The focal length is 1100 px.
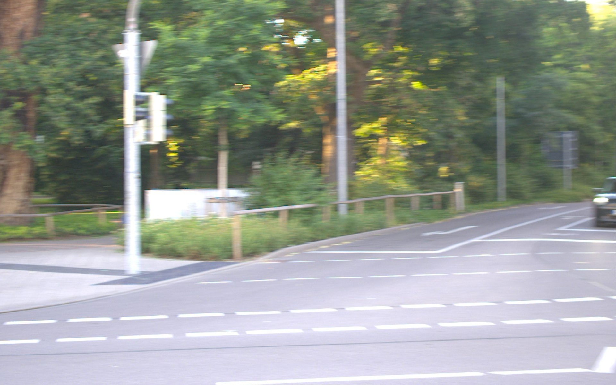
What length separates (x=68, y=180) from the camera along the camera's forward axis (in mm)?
57899

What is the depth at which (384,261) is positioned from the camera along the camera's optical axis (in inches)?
844

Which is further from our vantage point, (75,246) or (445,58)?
(445,58)

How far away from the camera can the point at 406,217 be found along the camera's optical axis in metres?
32.4

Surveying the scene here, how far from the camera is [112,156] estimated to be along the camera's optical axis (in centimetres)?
5933

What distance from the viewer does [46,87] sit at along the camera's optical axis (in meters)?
29.4

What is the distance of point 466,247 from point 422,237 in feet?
13.8

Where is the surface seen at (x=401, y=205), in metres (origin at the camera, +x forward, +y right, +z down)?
(36.04, 3.12, 0.55)

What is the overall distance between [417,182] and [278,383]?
107 ft

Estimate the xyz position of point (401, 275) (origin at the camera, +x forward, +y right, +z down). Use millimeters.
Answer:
(18573, 1614, 1449)

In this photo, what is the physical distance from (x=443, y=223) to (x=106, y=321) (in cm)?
2216

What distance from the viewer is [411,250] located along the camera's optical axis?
2391 centimetres

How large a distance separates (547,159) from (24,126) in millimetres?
38913

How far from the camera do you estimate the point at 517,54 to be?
38579 millimetres

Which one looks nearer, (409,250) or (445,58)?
(409,250)

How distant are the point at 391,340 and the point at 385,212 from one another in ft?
64.3

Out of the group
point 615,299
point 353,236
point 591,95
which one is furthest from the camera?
point 591,95

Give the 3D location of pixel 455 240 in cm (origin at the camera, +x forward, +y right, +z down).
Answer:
(2732, 371, 128)

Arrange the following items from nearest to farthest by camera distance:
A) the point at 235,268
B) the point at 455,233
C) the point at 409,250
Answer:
the point at 235,268
the point at 409,250
the point at 455,233

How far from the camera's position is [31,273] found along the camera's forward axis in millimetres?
20032

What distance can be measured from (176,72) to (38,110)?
10129 mm

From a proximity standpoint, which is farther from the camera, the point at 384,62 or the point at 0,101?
the point at 384,62

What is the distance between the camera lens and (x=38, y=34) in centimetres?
3248
